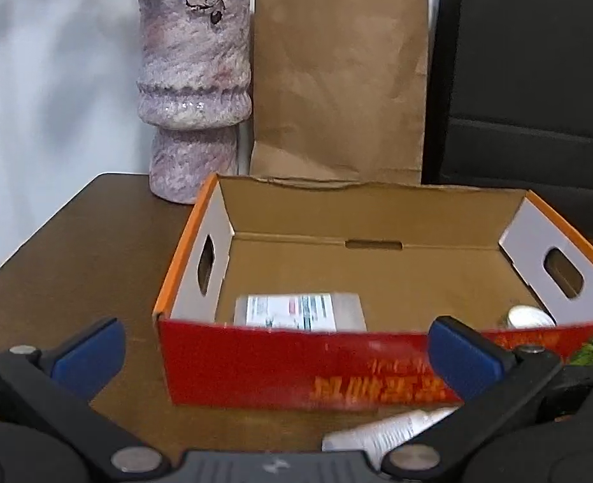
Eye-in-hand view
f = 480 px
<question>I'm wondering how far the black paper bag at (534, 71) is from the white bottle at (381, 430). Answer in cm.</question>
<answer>approx. 41.5 centimeters</answer>
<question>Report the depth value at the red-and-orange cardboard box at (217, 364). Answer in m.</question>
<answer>approx. 0.259 meters</answer>
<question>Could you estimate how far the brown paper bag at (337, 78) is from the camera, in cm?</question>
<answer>approx. 51.4 centimeters</answer>
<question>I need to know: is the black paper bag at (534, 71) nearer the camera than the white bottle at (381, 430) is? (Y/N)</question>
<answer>N</answer>
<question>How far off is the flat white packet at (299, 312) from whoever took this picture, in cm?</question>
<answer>approx. 30.2 centimeters</answer>
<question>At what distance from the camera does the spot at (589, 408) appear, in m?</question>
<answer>approx. 0.069 meters</answer>
